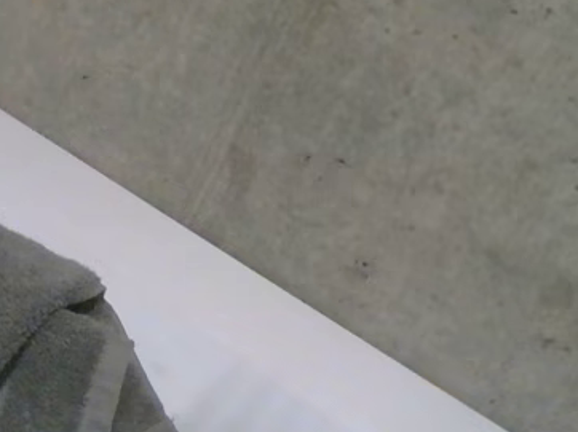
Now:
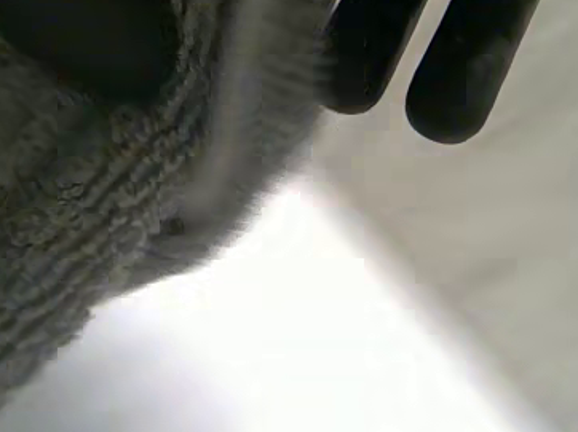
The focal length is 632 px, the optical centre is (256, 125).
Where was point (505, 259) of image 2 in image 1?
[371, 253]
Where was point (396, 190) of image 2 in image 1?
[278, 225]
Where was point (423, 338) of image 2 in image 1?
[331, 333]
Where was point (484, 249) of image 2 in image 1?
[354, 251]
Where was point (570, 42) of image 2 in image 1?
[368, 81]
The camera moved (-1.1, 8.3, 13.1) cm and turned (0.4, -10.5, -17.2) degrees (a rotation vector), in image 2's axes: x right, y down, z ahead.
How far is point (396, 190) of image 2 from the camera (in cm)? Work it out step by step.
Same point in image 1: (278, 225)
Lens distortion: small
Corrected for the turn = (278, 225) rotated by (-0.4, 10.5, 17.2) degrees = (362, 251)
Shift in y = 251 − 190 = 61 px
Pixels from centre = 251 − 125 = 126 px
Depth = (focal length × move down − pixels from centre × move ahead) / shift = (632 × 8.3 − 126 × 13.1) / 61 = (5245.6 − 1650.6) / 61 = 3595 / 61 = 58.9 cm
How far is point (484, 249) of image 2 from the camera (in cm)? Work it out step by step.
Same point in image 1: (354, 251)
Lens distortion: small
Corrected for the turn = (354, 251) rotated by (-0.4, 10.5, 17.2) degrees = (431, 303)
Shift in y = 303 − 249 = 54 px
Pixels from centre = 303 − 125 = 178 px
Depth = (focal length × move down − pixels from centre × move ahead) / shift = (632 × 8.3 − 178 × 13.1) / 54 = (5245.6 − 2331.8) / 54 = 2913.8 / 54 = 54.0 cm
